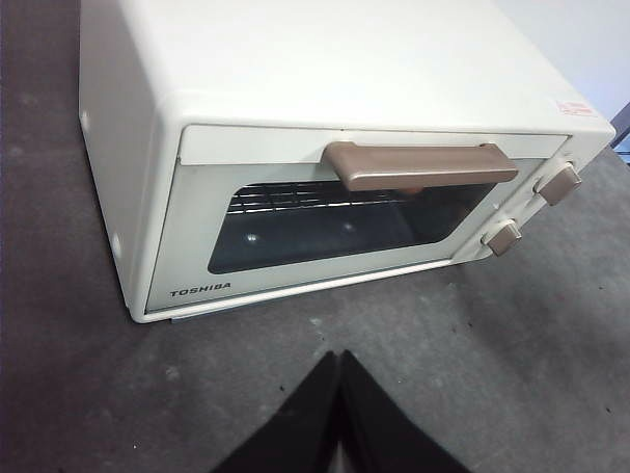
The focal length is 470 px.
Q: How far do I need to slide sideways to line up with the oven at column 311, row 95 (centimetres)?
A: Left 1.5 cm.
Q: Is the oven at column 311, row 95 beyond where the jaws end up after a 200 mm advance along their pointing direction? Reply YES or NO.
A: NO.
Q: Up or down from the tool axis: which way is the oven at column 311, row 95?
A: Up.
